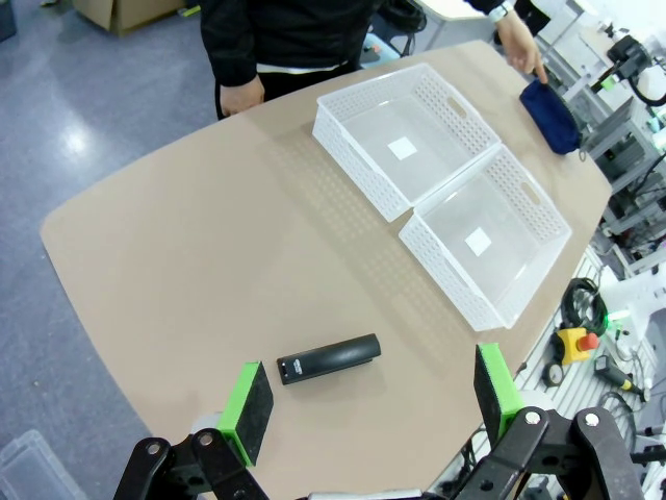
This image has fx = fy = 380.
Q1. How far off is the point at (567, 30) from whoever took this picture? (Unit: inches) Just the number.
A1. 97.2

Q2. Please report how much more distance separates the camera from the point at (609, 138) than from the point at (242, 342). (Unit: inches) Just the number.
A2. 52.5

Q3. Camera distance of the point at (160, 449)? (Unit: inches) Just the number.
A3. 3.5

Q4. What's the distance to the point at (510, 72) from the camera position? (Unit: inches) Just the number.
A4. 36.6

